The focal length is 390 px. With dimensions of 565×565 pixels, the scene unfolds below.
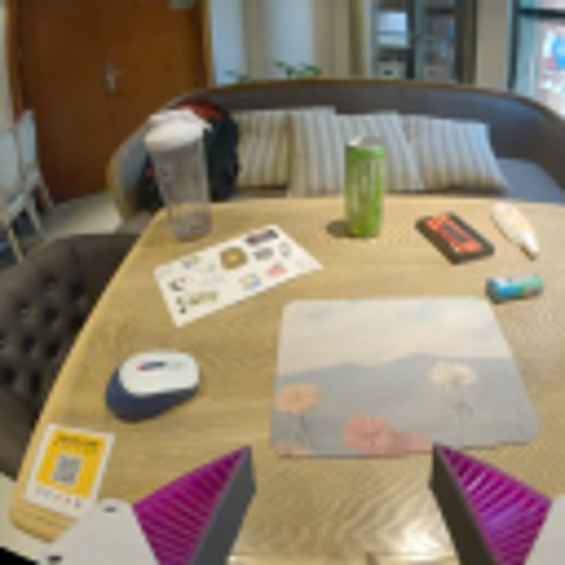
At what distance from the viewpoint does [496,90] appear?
1.354 m

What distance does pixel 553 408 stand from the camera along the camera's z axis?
0.307 m

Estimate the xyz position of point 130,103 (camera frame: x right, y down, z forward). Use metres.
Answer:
(-1.313, -1.492, 2.802)

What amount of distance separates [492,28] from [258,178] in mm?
2023

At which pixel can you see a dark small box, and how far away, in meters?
[452, 236], 0.556 meters

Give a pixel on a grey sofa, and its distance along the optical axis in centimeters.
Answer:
(328, 99), 149.1 centimeters

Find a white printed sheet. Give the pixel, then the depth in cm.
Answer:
(236,262), 57.7 cm

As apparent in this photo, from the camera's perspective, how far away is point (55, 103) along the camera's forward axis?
2684 millimetres

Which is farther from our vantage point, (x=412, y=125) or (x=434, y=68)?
(x=434, y=68)

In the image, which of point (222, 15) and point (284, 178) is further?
point (222, 15)

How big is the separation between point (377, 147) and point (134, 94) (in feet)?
9.775

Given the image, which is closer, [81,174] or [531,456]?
[531,456]

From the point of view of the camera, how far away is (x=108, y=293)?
56.0cm

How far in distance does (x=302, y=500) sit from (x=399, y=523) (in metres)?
0.082

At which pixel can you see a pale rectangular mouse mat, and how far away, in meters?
(403,372), 0.377 meters

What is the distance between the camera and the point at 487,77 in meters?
2.094

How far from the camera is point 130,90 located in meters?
2.734

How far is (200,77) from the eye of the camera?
8.994 feet

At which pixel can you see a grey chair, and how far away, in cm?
(15,333), 69.3 cm

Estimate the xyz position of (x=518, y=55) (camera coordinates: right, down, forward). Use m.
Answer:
(1.412, -1.476, 1.763)

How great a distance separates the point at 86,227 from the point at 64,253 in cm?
207.1

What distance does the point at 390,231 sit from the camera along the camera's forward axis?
0.607 metres

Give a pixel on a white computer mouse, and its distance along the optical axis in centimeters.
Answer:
(156,377), 37.1 centimeters
